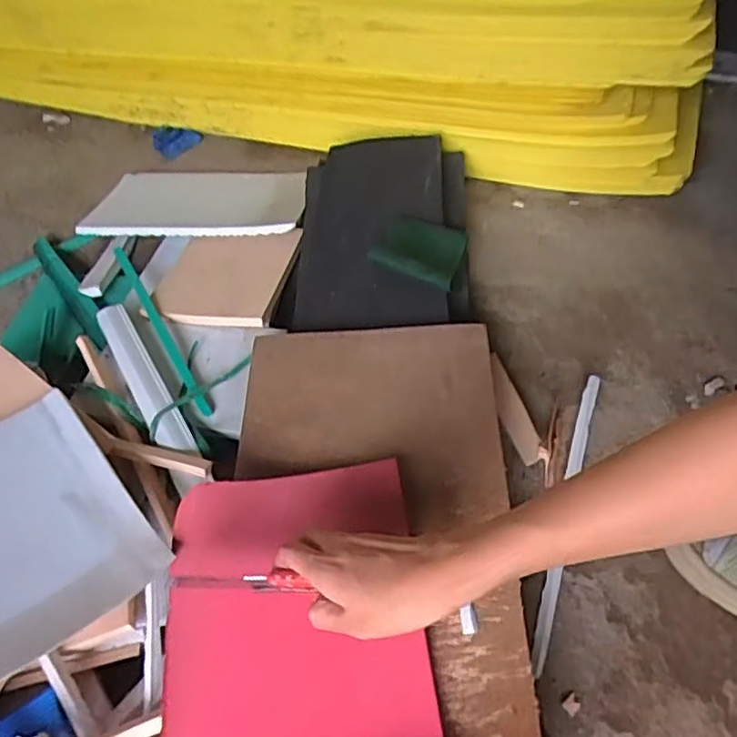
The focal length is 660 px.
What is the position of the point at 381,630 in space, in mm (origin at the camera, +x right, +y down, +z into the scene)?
(8, 153, 386)

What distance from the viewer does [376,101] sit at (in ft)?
2.83

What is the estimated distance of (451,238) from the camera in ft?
2.32

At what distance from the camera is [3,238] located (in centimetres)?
89.9

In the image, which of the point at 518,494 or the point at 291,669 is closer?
the point at 291,669

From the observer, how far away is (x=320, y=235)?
0.75 m

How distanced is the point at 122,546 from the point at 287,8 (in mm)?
662

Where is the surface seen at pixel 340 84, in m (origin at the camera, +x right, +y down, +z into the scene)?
(-0.036, -0.371, 0.862)

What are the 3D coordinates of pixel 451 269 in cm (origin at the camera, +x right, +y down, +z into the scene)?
(8.5, -10.1, 67.7)

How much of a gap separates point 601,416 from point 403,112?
1.539 ft

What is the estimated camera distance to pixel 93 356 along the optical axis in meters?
0.66

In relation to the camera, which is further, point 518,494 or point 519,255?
point 519,255

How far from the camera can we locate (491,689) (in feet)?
1.46

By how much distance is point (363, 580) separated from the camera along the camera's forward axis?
390 mm

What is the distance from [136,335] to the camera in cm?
67.1

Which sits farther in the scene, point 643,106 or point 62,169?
point 62,169

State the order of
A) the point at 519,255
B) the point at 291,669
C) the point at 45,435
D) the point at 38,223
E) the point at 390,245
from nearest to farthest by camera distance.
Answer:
the point at 291,669
the point at 45,435
the point at 390,245
the point at 519,255
the point at 38,223

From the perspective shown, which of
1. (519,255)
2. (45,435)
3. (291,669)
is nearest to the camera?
(291,669)

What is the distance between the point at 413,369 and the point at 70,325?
40.0 cm

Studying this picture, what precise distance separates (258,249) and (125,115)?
44.2 centimetres

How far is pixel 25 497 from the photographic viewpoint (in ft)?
1.75

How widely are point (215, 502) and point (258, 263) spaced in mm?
327

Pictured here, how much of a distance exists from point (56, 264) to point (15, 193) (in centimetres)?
24.9
